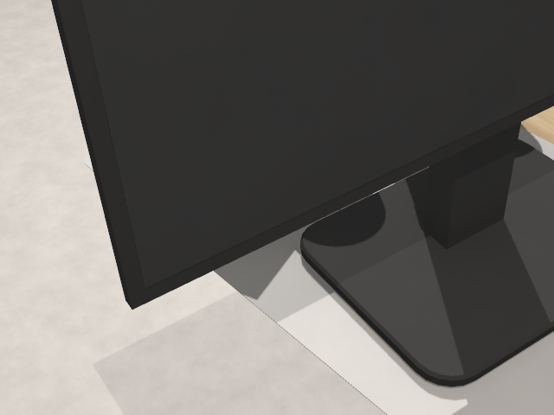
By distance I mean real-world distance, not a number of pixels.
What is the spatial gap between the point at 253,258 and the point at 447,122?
185mm

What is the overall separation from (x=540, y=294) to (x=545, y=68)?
14.8cm

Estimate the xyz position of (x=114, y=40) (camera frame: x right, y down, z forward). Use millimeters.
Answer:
(-65, -67, 327)

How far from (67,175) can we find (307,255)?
1.692 m

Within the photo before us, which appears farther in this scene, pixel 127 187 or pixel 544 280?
pixel 544 280

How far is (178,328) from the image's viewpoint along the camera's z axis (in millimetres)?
1749

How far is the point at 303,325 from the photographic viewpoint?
1.784 ft

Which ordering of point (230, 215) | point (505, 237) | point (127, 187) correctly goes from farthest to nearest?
1. point (505, 237)
2. point (230, 215)
3. point (127, 187)

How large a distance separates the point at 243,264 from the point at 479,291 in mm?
165

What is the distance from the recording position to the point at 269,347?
1.699 m

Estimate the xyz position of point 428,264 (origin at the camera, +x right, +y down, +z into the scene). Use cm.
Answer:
(10.4, 4.0, 56.6)

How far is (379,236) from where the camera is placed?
1.936 feet

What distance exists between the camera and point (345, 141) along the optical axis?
0.438m

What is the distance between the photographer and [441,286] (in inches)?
21.68

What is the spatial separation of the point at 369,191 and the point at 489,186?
12.8 centimetres

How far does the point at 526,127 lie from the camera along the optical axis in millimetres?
698

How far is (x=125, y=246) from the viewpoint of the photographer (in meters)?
0.392

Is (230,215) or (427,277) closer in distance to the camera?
(230,215)

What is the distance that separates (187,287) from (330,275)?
1305 mm

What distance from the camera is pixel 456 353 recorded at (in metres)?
0.508

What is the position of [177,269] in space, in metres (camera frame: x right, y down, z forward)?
(-0.051, 0.032, 0.419)

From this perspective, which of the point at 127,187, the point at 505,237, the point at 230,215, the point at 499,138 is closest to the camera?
the point at 127,187

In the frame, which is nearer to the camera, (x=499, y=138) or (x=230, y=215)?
(x=230, y=215)
